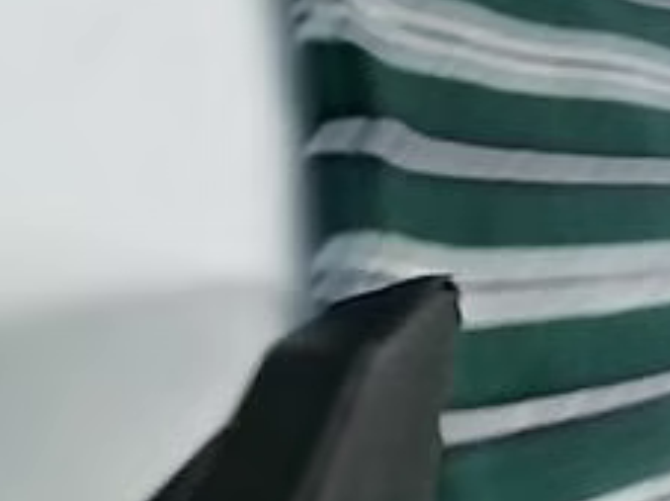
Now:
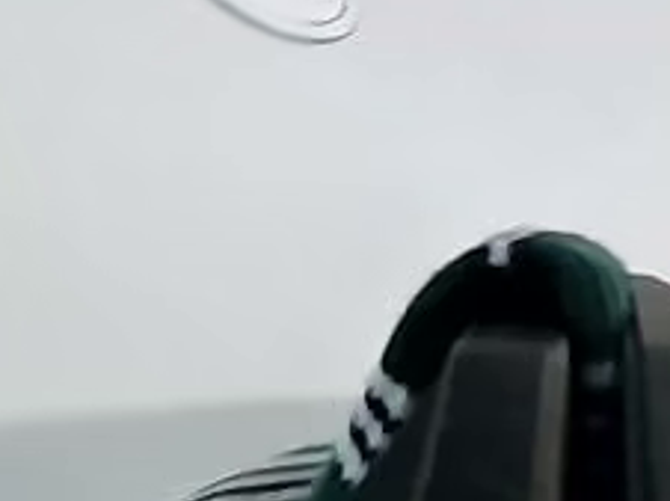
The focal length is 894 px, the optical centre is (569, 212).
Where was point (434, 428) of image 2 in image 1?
on the gripper
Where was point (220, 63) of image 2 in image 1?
out of view
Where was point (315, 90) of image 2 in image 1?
out of view
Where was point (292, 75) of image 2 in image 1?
out of view
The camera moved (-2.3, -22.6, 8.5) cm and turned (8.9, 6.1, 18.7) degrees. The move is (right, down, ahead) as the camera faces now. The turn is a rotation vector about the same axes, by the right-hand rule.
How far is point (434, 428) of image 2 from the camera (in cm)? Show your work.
In image 1: it moves with the camera, so can't triangulate
Depth: about 6.9 cm
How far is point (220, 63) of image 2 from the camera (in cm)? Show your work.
In image 1: out of view, so can't triangulate
Depth: about 22.3 cm
